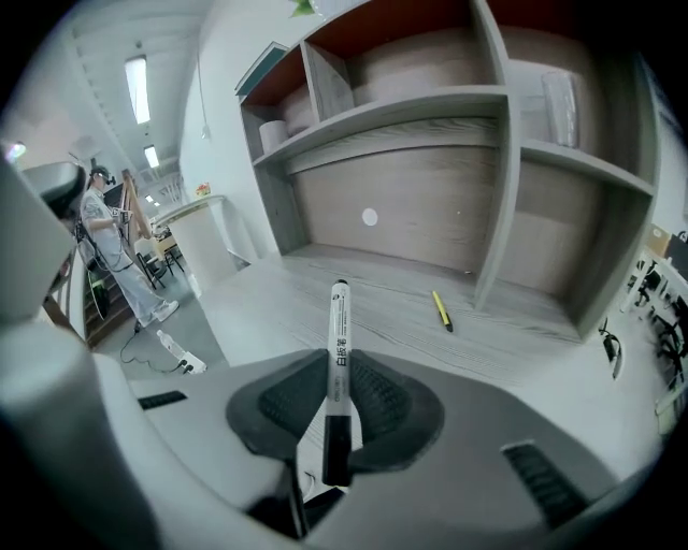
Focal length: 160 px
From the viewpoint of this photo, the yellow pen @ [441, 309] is 10.0 in away.
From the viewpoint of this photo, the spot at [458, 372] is 6.6 in away.
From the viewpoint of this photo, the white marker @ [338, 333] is 4.7 in away.
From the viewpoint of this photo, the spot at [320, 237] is 23.8 in away.
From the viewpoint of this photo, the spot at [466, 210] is 10.9 in away.
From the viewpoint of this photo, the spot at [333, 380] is 4.0 in away.
